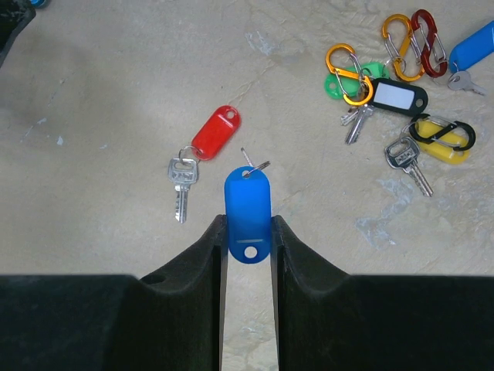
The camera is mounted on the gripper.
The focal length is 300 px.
**Question:** Measuring horizontal pixel position from the image's left edge, is the blue tag @ (248, 195) nearer to that edge than the blue-tagged key @ (477, 46)?
**Answer:** yes

**Question:** Considering only the blue-tagged key @ (477, 46) and the blue tag @ (248, 195), is the blue-tagged key @ (477, 46) in the background or the foreground?
**Answer:** the background

**Question:** Does hugging the left side of the frame give more or less clearance from the blue-tagged key @ (477, 46) than hugging the right side?
**Answer:** more

